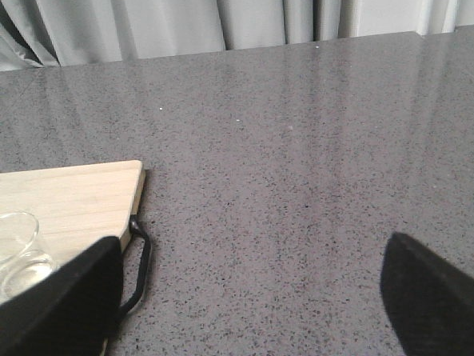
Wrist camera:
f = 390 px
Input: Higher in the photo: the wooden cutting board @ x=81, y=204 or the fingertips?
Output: The wooden cutting board @ x=81, y=204.
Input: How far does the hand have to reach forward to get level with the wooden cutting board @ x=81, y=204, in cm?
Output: 24.0 cm.
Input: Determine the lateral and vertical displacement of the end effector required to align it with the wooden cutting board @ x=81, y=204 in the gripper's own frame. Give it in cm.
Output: 16.7 cm left, then 10.5 cm down.
